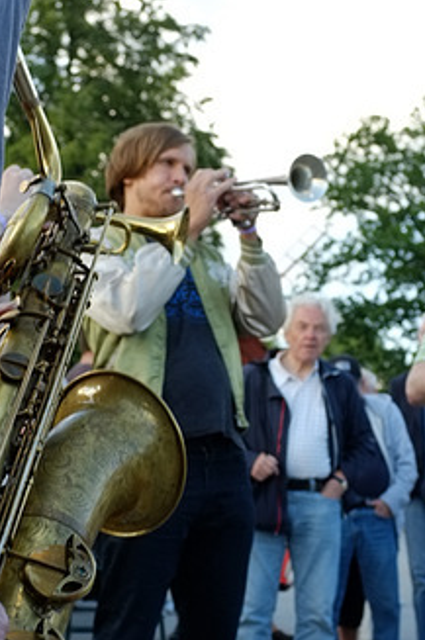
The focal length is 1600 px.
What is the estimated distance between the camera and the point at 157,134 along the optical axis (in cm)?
516

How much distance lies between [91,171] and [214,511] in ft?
76.1

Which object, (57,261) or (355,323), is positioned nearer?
(57,261)

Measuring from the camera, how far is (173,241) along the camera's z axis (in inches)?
141

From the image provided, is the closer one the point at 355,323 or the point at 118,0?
the point at 118,0

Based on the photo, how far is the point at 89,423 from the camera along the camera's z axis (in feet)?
9.14

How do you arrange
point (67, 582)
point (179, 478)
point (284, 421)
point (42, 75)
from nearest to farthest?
point (67, 582)
point (179, 478)
point (284, 421)
point (42, 75)

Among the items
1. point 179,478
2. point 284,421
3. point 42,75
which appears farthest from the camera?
point 42,75

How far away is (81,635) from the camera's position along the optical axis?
1111cm

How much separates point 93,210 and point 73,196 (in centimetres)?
7

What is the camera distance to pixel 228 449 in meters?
5.11

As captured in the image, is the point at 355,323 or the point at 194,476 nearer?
the point at 194,476

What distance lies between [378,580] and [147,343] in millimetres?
4593

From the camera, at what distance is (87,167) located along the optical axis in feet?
92.8

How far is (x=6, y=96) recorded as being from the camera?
198 centimetres

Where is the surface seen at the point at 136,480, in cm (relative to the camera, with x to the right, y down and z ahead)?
(-14, 29, 290)

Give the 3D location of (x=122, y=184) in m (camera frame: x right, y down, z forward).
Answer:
(-0.29, -0.44, 5.28)

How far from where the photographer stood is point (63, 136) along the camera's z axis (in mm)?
28758

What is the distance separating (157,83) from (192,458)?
27016 mm

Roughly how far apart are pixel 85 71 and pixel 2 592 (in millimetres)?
29776

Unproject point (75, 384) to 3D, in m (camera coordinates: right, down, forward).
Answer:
(-0.26, 0.12, 3.08)

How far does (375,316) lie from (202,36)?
18.7 metres

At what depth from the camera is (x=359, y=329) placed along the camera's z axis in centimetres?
4998
